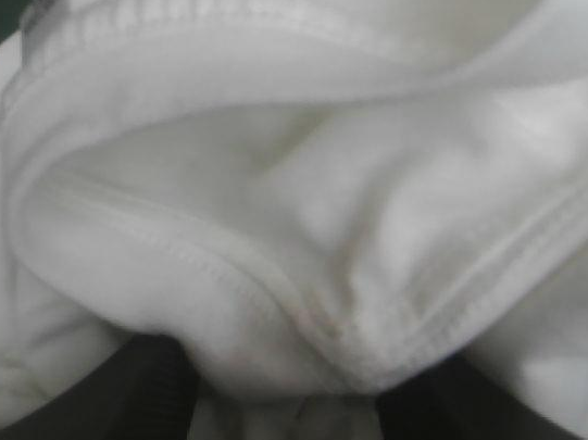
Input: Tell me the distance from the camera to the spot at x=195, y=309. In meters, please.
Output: Maybe 0.106 m.
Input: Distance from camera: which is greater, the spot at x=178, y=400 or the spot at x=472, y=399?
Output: I think the spot at x=178, y=400.
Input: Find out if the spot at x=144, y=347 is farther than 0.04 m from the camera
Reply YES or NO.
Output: YES.
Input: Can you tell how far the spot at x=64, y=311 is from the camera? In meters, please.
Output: Its depth is about 0.114 m.
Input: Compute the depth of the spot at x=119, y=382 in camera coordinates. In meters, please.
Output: 0.083 m, roughly.
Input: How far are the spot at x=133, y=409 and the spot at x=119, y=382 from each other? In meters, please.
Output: Estimated: 0.007 m.
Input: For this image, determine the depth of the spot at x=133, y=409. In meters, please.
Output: 0.077 m, roughly.
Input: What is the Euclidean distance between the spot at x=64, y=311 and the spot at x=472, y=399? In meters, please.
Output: Approximately 0.082 m.
